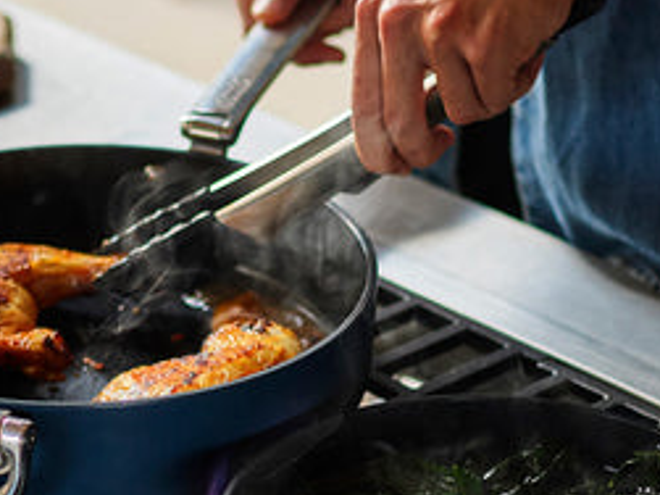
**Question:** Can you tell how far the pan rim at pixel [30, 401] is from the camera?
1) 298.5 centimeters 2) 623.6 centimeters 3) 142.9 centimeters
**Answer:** 3

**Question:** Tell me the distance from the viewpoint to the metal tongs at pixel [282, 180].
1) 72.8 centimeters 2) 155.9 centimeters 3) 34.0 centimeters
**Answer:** 2

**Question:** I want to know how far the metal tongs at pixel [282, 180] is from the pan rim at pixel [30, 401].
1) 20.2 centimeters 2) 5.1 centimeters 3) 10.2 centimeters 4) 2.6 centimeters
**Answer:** 1

